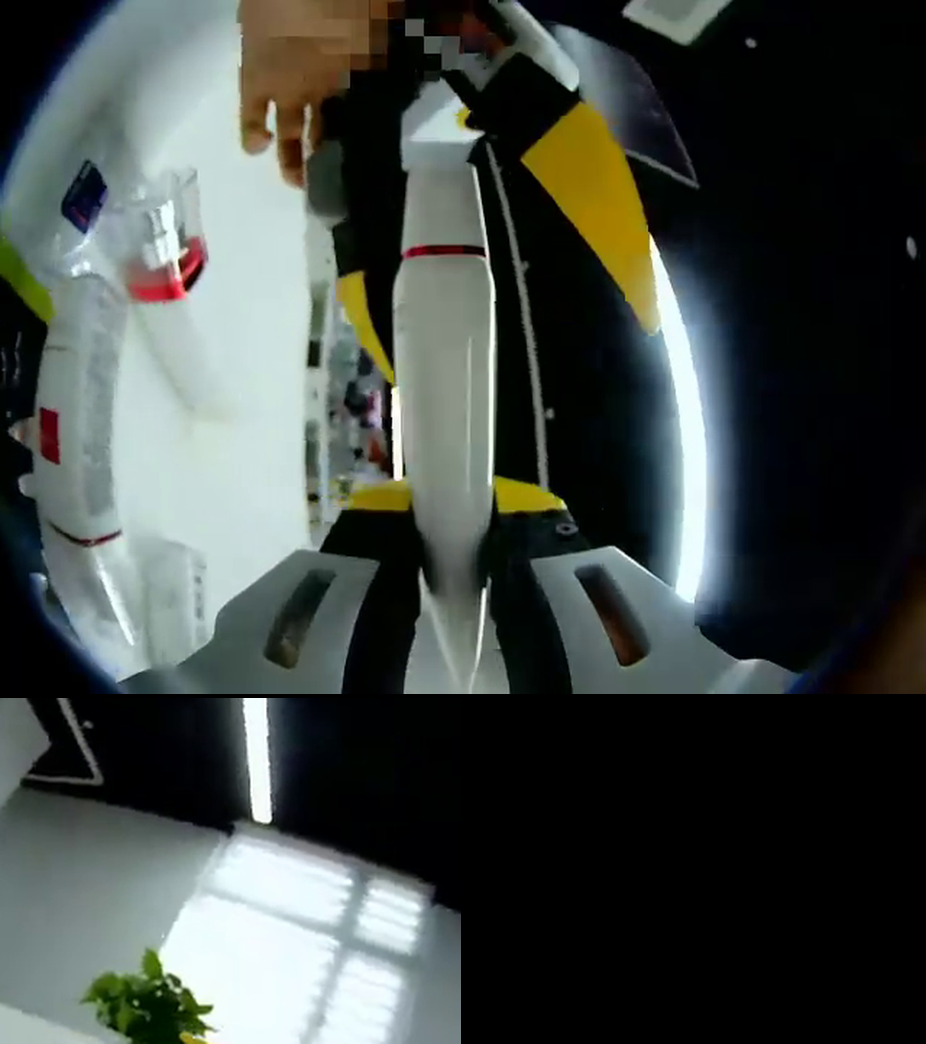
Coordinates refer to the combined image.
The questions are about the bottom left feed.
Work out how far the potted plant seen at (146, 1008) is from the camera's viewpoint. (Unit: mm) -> 912mm
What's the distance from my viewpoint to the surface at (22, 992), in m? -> 2.47m
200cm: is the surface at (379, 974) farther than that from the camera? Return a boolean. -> True
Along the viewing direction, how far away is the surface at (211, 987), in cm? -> 245cm
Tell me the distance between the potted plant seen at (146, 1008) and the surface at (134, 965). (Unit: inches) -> 67in
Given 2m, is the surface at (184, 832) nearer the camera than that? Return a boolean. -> False
